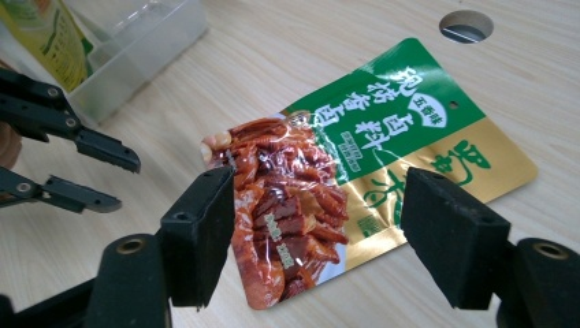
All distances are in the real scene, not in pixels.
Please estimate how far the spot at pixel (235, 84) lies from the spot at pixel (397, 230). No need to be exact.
0.22 m
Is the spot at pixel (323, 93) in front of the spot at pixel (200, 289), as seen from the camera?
No
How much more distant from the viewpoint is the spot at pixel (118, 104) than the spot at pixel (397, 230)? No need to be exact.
0.12 m
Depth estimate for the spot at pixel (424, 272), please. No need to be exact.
0.20 m
